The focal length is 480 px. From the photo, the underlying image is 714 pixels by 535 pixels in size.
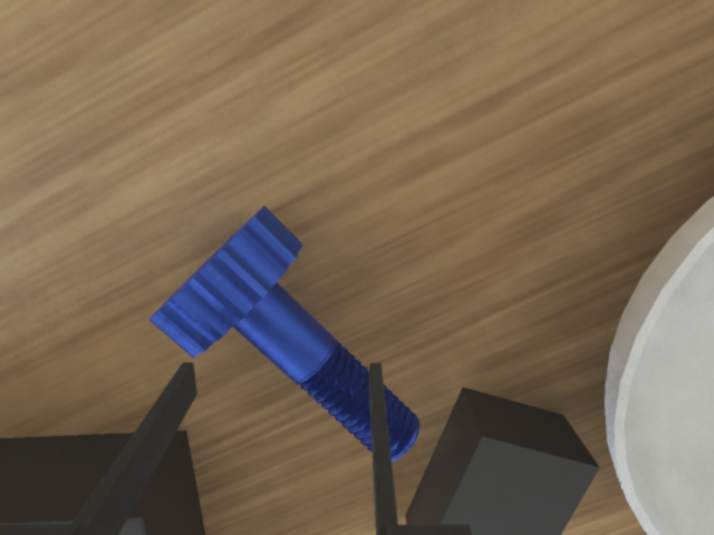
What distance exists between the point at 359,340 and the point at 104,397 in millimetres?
103

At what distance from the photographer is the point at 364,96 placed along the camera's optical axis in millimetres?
154

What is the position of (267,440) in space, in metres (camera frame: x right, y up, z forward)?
(-0.036, -0.070, 0.195)

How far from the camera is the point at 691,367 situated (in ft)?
0.596

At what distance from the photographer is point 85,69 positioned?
150 millimetres

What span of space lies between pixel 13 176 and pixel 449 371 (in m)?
0.168

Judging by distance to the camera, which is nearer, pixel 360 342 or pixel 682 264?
pixel 682 264

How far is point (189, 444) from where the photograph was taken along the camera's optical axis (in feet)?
0.635

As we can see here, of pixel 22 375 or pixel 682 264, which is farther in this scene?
pixel 22 375

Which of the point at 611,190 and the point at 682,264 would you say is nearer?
the point at 682,264

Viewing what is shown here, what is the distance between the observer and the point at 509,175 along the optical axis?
0.532ft

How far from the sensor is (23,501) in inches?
6.28

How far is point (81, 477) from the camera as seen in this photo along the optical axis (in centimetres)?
16.9

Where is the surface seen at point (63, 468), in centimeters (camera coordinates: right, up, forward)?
(-10.6, -7.3, 17.3)

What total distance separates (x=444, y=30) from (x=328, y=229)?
0.073m

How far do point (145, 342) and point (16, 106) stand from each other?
0.089m

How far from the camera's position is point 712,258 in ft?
0.549
